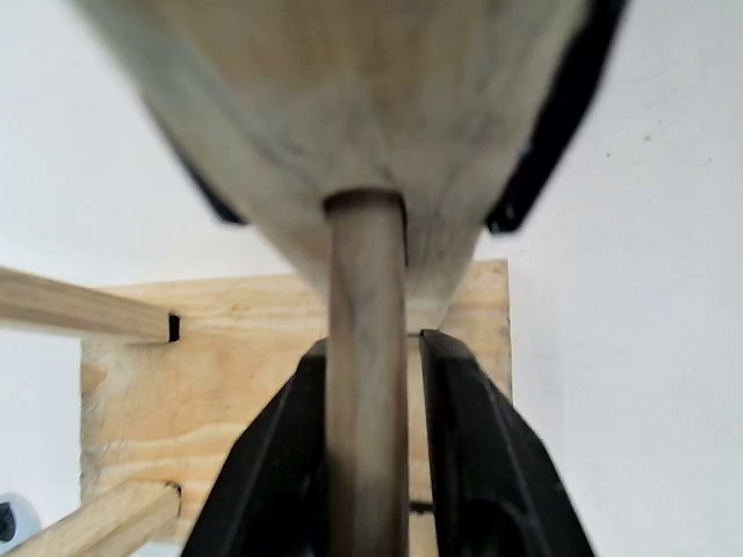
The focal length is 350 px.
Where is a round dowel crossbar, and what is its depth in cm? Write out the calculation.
Position in the image: (366, 266)
Edge pixels: (327, 374), (406, 373)
Span in pixels = √((406 - 327)² + (374 - 373)²) = 79 px
Physical span ≈ 1.3 cm
Depth = focal length × physical span / span in pixels = 350 × 1.3 / 79 = 5.8 cm
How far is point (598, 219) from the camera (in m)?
0.17
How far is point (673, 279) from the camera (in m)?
0.16
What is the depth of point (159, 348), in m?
0.19
